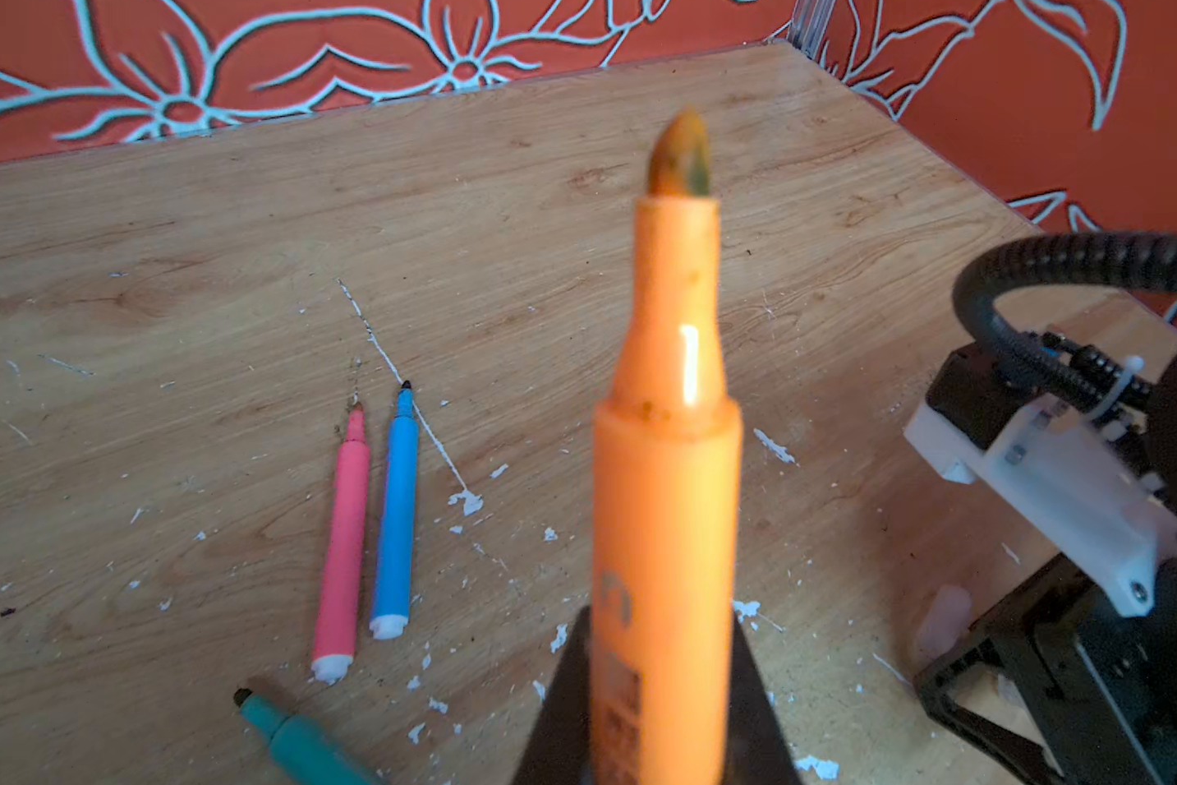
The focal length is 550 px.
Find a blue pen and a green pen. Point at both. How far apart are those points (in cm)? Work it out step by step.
Blue pen: pixel (397, 517), depth ≈ 26.2 cm
Green pen: pixel (328, 764), depth ≈ 20.4 cm
Difference across the image ≈ 6.5 cm
Depth difference = 26.2 - 20.4 = 5.8 cm
Distance = √(difference across the image² + depth difference²) = √(6.5² + 5.8²) = 8.7 cm
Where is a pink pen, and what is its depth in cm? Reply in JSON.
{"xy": [343, 543], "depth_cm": 25.2}
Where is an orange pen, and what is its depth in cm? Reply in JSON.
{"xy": [669, 494], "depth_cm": 5.1}
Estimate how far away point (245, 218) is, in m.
0.384
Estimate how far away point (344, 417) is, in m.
0.303
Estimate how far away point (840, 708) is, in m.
0.250
